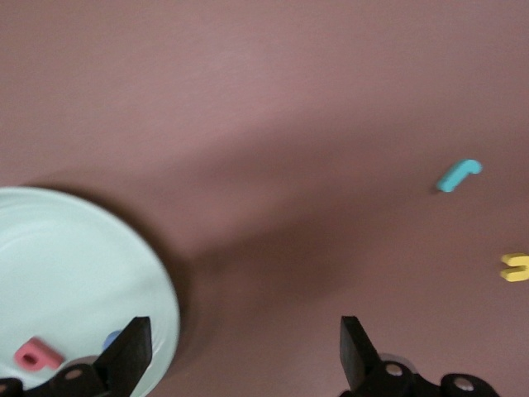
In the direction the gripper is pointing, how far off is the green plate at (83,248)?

About 0.081 m along the axis.

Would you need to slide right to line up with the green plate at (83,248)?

No

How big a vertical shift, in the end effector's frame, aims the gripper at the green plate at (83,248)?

The green plate at (83,248) is 0.020 m up.

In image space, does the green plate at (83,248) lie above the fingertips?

Yes.

